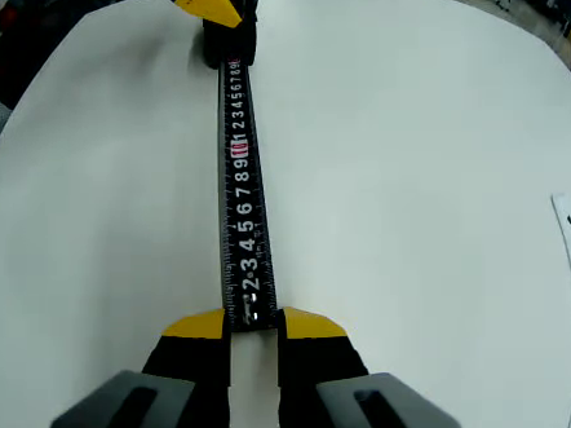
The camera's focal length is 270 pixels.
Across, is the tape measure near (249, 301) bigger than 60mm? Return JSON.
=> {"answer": false}
